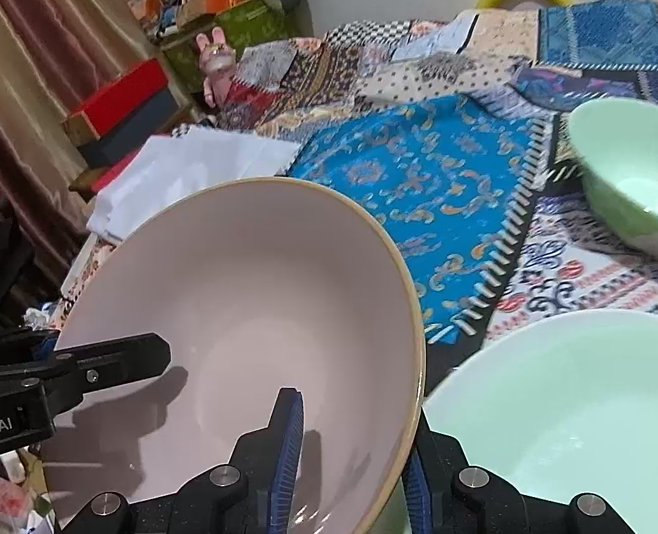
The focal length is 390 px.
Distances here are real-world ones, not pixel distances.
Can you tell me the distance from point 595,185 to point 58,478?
0.290 m

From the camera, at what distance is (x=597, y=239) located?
197 mm

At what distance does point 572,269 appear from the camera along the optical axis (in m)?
0.186

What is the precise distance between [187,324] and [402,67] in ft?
1.722

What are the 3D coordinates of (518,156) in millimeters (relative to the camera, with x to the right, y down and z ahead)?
(152, -93, 286)

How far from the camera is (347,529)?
0.266 ft

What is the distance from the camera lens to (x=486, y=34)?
625mm

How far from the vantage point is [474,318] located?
0.196m

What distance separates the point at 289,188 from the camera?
6.03 inches

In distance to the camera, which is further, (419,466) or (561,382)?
(561,382)

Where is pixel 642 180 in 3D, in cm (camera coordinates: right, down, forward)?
(22.4, -7.0, 21.4)

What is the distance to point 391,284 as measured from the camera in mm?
116

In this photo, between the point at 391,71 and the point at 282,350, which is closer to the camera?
the point at 282,350

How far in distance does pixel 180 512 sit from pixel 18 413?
65 mm

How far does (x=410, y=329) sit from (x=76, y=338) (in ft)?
0.490

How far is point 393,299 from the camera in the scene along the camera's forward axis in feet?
0.377

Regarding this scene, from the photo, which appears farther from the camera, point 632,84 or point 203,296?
point 632,84

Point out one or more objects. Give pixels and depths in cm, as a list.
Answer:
- pink bowl (253, 344): 16.6 cm
